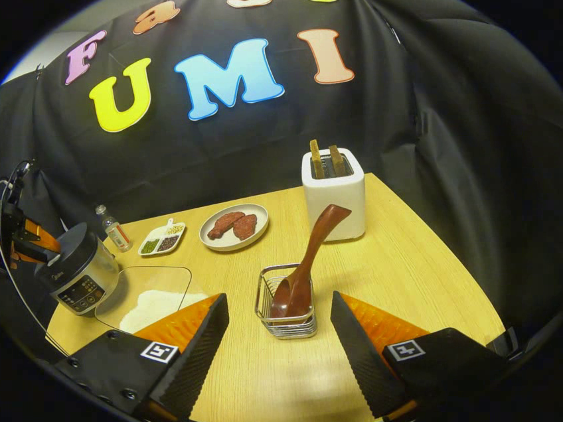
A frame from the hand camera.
the wooden spoon located at x=307, y=265 depth value (centimetres):
27.1
the rice tray located at x=148, y=296 distance to camera (centimetres):
40.8
range the wooden spoon located at x=307, y=265 to the rice tray located at x=148, y=296 (centimetres):
41.5
camera range to the chopstick holder located at x=287, y=314 (centimetres):
24.7
point x=149, y=163 z-depth (centimetres):
69.9
dist point x=149, y=163 to the chopstick holder located at x=287, y=314 (centimetres):
78.1
3D distance between point x=123, y=310 and point x=449, y=136 (centimetres):
120.8
viewer distance to point x=123, y=310 (centimetres):
36.9
